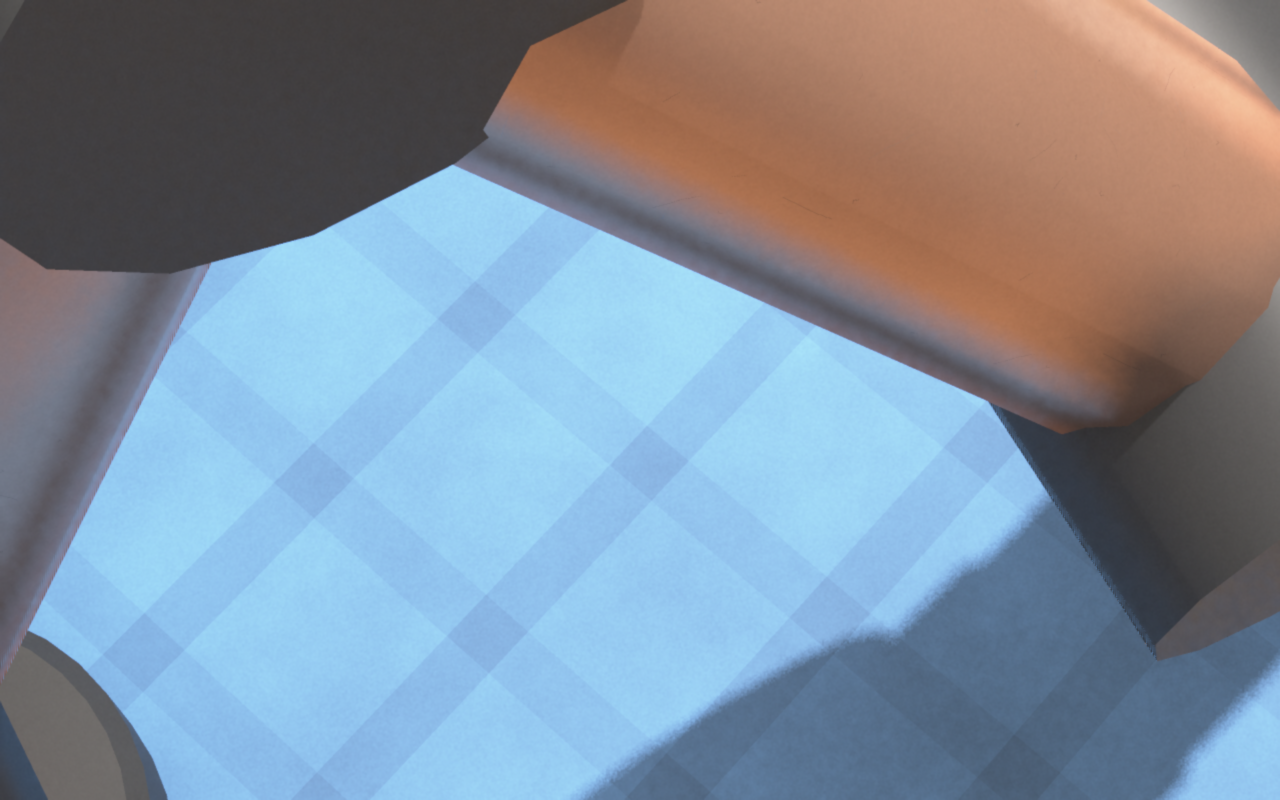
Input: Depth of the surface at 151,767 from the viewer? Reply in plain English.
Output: It's about 536 millimetres away.
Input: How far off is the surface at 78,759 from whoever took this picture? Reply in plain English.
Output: Depth: 516 millimetres.
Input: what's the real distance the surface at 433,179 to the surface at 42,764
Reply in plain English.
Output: Roughly 167 millimetres.
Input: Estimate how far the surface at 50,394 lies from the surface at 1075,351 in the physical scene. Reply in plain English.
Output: Straight line: 131 millimetres.
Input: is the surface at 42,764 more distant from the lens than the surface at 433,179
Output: No.
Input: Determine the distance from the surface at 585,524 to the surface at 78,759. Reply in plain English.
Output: I'd say 123 millimetres.
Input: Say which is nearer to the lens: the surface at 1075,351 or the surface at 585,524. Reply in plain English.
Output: Should be the surface at 1075,351.
